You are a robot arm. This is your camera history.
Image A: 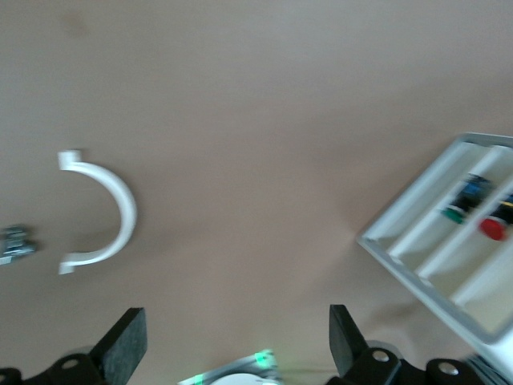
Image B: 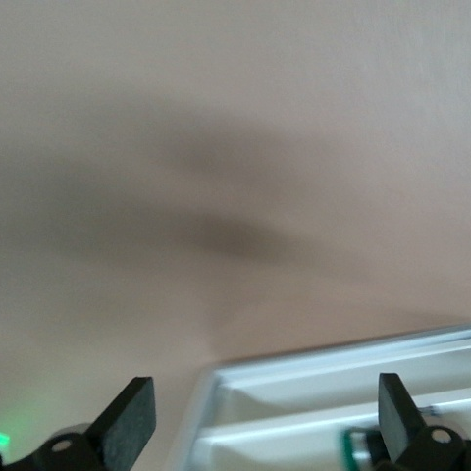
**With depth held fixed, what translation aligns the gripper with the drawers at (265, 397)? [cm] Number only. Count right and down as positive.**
[-1.7, 11.0]

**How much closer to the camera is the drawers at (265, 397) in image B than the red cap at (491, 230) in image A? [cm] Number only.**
6.1

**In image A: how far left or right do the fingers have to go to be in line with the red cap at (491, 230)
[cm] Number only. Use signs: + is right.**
33.6

